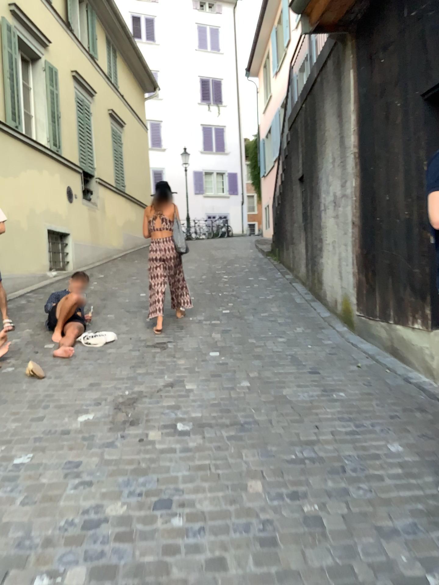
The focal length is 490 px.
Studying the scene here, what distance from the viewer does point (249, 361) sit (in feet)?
14.2

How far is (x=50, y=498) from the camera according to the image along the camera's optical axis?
2273 mm

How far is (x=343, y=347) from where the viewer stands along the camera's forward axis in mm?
4699

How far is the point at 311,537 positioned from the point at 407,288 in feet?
8.29

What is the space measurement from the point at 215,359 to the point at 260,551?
2.51 metres

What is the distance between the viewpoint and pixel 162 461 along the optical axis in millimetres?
2625

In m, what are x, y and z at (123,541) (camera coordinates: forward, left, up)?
(1.98, 0.38, -1.03)

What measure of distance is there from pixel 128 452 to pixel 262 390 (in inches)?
49.0

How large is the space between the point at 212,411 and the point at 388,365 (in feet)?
5.70

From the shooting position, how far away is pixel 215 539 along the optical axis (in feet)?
6.57

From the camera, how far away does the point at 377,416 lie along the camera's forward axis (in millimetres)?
3180

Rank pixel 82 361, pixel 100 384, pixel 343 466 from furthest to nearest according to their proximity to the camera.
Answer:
pixel 82 361, pixel 100 384, pixel 343 466

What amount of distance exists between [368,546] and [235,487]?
68 centimetres

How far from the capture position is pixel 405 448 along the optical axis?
2.75 metres

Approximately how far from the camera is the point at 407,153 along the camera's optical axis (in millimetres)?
3799

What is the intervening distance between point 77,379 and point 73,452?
1204mm

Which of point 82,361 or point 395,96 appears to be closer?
point 395,96

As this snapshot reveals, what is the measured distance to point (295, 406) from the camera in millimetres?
3338

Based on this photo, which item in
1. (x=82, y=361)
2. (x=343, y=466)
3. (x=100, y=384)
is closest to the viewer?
(x=343, y=466)

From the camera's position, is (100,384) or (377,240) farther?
(377,240)

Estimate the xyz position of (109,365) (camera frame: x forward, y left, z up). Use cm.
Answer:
(422, 93, -68)

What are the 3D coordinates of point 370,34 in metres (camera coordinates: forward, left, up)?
(4.46, -1.38, 2.29)
